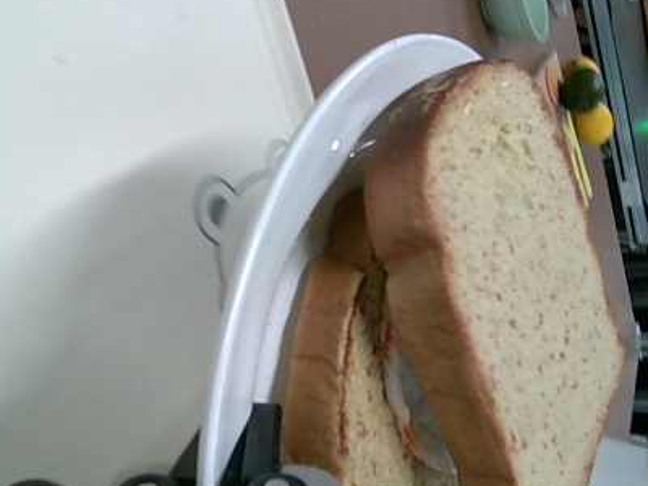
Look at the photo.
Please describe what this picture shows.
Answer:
A close view of slices of bread in a white dish, with dark gripper parts at the bottom edge and yellow and green fruit in the background.
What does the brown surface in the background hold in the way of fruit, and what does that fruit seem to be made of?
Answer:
Yellow and dark green fruit, possibly plastic or real
Need depth of the top slice seen at column 498, row 294 from the camera. A rough figure will do. Say it as you would aloud.
Answer:
Eighteen centimetres
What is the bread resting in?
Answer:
The bread is in a white dish with a raised rim.
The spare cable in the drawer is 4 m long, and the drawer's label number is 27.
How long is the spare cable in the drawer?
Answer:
The spare cable is 4 m long.
